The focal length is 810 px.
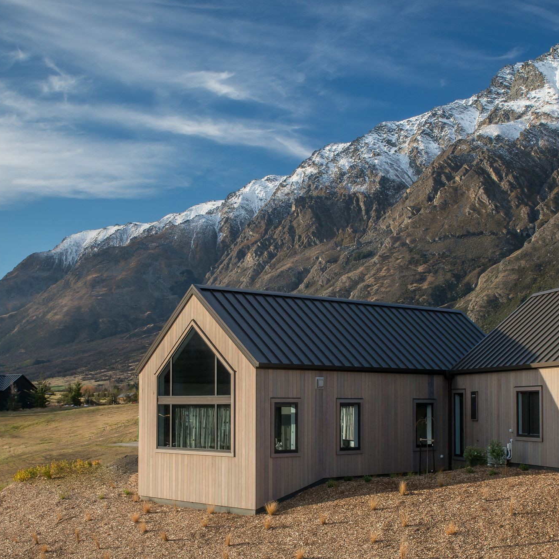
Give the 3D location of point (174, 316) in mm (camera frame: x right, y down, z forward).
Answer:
(-3236, 1139, 24973)

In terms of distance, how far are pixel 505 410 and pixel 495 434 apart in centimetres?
86

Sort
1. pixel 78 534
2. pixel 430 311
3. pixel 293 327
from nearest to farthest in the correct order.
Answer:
pixel 78 534, pixel 293 327, pixel 430 311

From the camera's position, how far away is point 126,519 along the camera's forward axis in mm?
22263

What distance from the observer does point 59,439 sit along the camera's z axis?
51372 millimetres

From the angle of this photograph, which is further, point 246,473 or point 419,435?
point 419,435

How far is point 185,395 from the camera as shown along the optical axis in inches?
942

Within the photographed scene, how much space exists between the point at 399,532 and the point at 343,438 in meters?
6.65

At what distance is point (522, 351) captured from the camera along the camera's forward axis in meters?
24.2

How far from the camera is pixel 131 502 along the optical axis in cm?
2454

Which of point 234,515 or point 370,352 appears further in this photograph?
point 370,352

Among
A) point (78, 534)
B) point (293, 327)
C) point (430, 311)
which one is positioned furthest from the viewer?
point (430, 311)

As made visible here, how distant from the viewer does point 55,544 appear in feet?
68.0

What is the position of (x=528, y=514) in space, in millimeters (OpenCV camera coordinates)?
(5377, 5080, 17422)

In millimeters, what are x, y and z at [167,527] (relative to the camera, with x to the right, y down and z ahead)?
(-2885, 6399, 20957)

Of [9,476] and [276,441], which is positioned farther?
[9,476]

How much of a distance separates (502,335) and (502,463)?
488 cm

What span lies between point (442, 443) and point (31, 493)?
46.6 feet

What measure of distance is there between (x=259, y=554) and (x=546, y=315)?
13024 millimetres

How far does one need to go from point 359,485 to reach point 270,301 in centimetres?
673

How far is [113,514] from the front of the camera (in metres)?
23.1

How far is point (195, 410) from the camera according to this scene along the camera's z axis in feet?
77.4

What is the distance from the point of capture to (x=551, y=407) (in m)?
22.0
